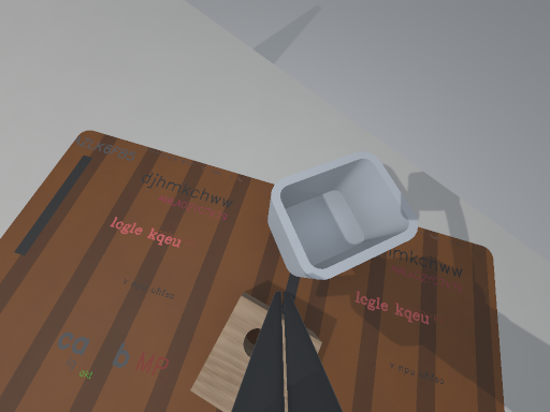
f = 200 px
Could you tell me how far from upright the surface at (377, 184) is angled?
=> 0 deg
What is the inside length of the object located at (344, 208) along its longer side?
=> 8.8 cm
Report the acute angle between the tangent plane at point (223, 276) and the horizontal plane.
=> 0 deg
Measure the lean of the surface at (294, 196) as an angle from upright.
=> 0 deg
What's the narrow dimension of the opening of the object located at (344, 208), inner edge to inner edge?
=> 6.9 cm
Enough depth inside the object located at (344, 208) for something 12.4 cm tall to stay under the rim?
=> no
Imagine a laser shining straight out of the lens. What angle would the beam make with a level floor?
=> 71 deg
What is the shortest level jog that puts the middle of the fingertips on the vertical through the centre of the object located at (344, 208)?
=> 8.0 cm
